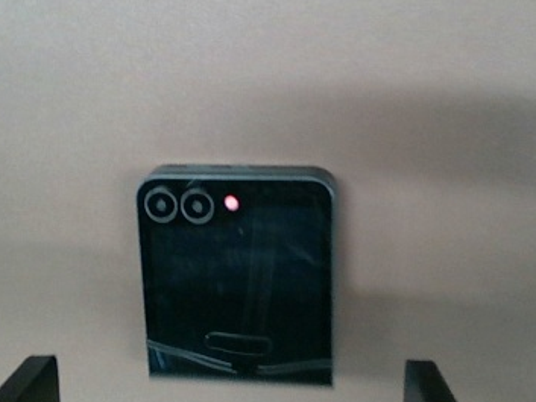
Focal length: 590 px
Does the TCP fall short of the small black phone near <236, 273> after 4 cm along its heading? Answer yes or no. yes
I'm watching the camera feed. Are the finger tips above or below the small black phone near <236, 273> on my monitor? below
